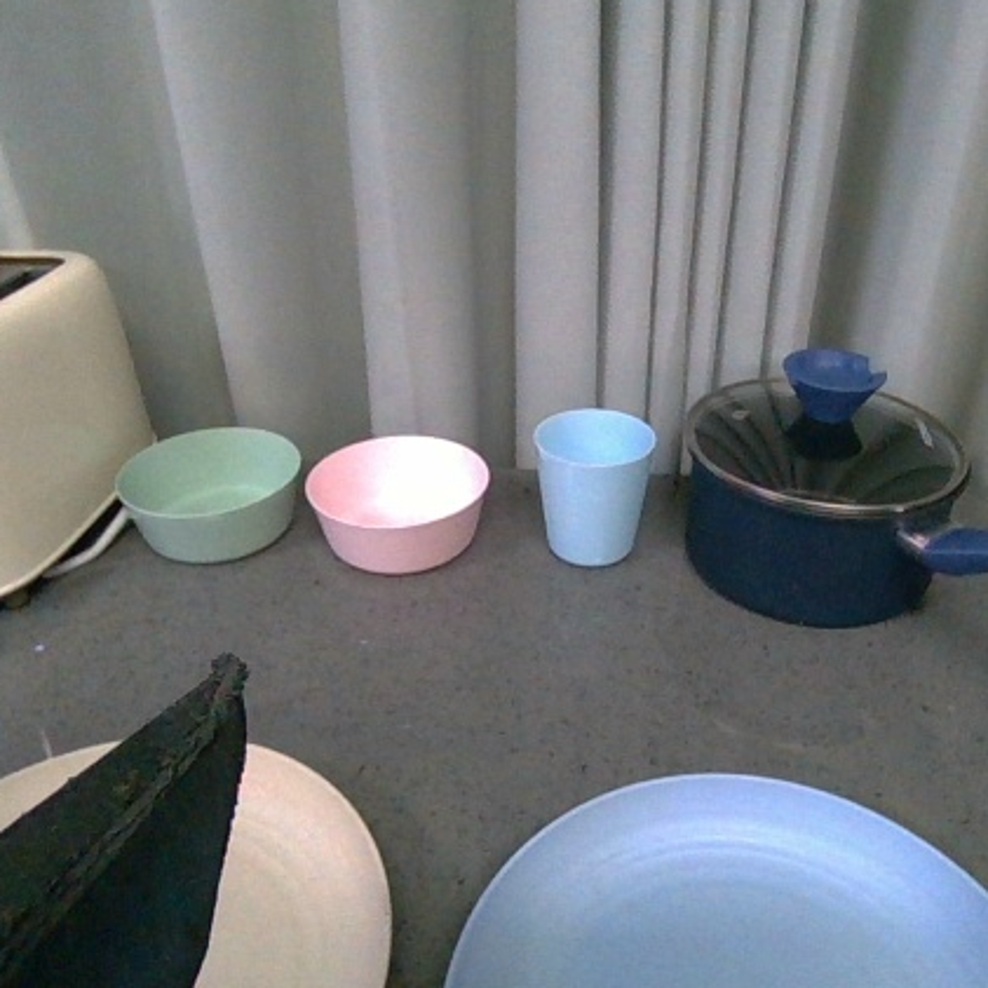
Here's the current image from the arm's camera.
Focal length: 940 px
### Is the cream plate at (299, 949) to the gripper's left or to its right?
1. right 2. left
2.

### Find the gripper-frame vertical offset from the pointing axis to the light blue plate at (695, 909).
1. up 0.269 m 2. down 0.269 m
2.

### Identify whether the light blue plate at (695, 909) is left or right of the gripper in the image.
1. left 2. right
2.

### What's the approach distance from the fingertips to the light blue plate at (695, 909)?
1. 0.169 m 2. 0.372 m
1.

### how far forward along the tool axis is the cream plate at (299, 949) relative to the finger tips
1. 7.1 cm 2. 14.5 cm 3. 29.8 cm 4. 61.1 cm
2.

